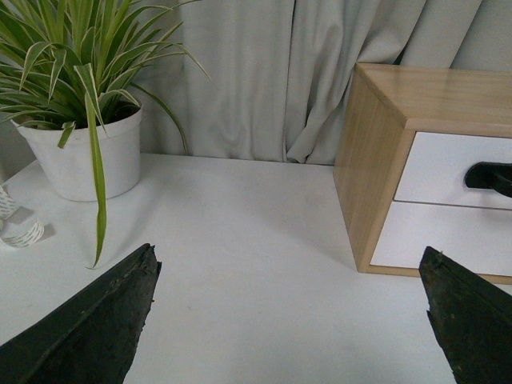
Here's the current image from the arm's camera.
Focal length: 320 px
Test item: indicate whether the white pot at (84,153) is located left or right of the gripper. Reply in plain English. In the photo, the white pot at (84,153) is found to the left of the gripper.
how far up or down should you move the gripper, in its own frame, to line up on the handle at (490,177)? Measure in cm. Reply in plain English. The TCP, moving up or down in the tool frame to center on the handle at (490,177), needs to go 7.2 cm down.
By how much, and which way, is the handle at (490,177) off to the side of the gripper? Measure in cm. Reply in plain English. The left/right gap between the gripper fingers and the handle at (490,177) measures 21.9 cm to the right.
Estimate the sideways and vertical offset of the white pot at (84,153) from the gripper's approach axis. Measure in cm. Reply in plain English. The sideways and vertical offset from the gripper's axis to the white pot at (84,153) is 24.9 cm to the left and 10.3 cm down.
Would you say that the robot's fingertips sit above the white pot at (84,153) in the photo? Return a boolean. False.
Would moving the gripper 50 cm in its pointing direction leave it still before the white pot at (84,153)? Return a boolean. false
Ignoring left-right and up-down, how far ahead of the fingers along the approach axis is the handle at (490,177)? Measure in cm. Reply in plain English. Counting only the direction the gripper points, the handle at (490,177) is ahead of the jaw tips by 19.8 cm.
